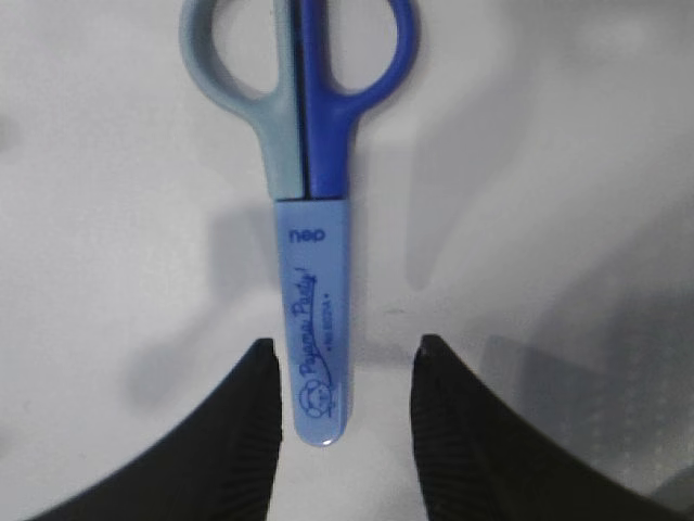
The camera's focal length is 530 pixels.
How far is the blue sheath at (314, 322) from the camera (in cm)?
13.7
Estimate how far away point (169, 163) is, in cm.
13.3
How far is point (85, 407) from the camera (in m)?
0.15
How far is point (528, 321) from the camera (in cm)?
14.1
